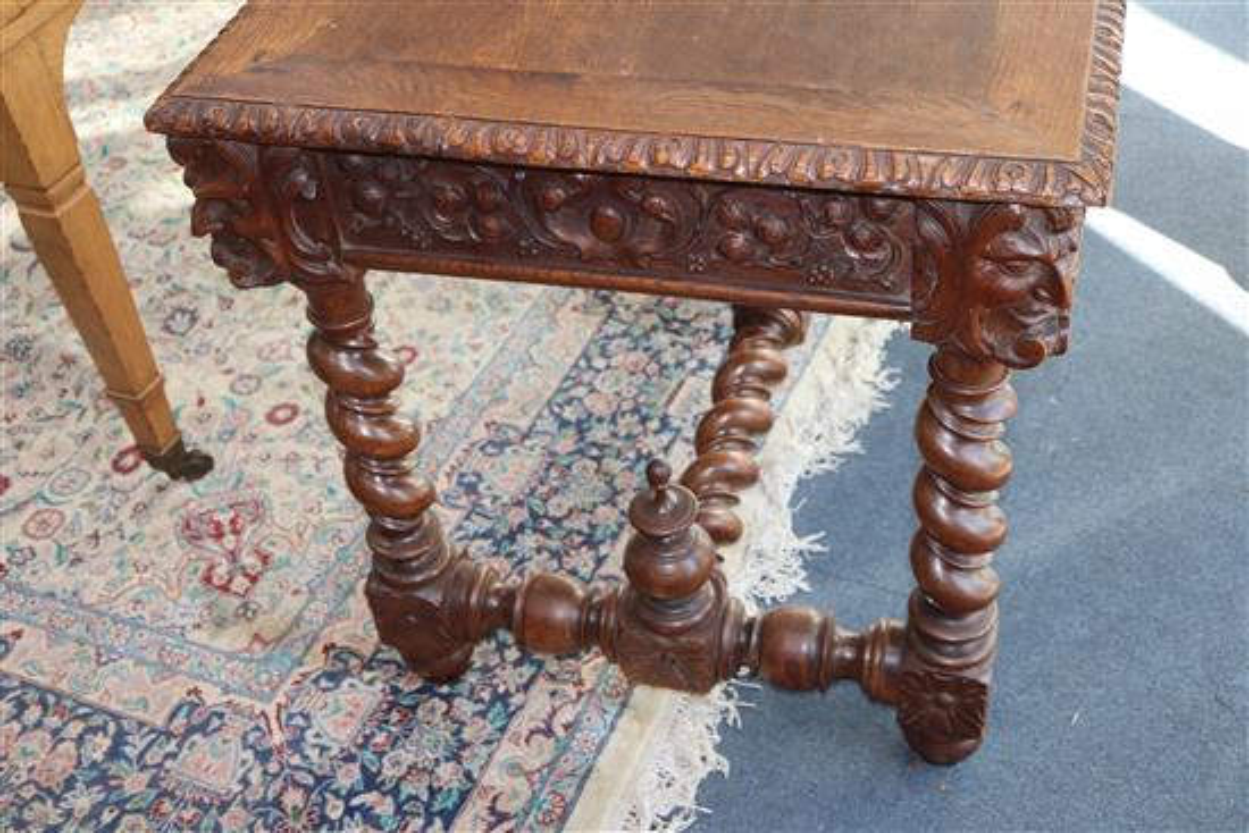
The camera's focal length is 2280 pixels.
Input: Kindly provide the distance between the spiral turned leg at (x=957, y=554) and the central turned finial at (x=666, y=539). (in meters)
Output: 0.26m
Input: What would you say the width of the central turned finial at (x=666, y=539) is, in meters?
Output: 0.07m
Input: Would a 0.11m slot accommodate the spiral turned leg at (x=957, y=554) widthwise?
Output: yes
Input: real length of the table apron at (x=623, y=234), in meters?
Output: 0.48m
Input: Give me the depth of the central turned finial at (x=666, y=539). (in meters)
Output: 2.06m
